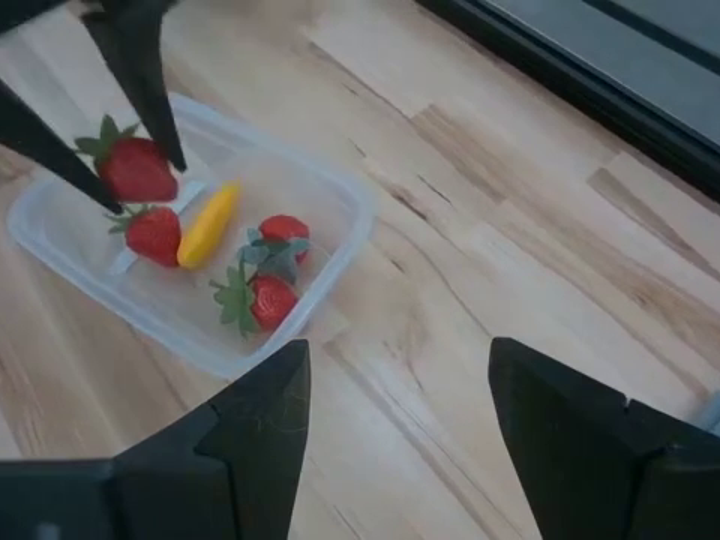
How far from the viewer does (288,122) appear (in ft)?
1.152

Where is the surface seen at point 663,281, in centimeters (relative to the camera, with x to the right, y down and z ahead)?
(17.8, 0.7, 28.5)

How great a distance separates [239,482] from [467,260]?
250 mm

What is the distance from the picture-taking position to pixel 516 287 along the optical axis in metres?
0.285

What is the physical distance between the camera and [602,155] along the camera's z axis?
0.329m

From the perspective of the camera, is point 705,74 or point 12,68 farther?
point 705,74

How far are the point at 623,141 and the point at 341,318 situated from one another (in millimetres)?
231

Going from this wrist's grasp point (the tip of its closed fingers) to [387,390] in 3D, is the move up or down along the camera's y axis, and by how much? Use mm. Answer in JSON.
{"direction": "down", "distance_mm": 45}

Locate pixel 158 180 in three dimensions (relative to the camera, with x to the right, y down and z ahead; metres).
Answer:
(-0.093, -0.041, 0.223)

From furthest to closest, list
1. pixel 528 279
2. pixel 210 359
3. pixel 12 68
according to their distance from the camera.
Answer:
pixel 12 68 > pixel 528 279 > pixel 210 359

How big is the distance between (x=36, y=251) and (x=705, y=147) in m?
0.403

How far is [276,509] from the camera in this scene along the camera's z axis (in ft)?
0.252

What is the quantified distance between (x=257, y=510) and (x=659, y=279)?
11.44 inches

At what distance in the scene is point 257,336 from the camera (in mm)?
261

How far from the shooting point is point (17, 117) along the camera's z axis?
174 mm

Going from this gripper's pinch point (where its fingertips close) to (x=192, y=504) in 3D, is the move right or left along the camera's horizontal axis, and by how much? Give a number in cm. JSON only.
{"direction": "left", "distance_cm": 2.6}

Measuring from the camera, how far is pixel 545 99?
0.355 meters

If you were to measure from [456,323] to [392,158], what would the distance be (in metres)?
0.125

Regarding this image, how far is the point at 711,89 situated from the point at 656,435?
6.474 feet

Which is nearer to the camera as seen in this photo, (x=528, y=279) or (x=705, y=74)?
(x=528, y=279)

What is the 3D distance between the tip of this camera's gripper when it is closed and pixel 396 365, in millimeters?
160

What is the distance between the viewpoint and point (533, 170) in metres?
0.325

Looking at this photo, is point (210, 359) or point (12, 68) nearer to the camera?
point (210, 359)

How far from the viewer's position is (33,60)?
0.390 m

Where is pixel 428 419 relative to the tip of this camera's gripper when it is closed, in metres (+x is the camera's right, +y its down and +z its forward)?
(0.026, 0.058, 0.142)

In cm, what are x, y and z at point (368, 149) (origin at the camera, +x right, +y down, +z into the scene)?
(0.6, -8.3, 33.7)

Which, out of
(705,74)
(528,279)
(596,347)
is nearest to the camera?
(596,347)
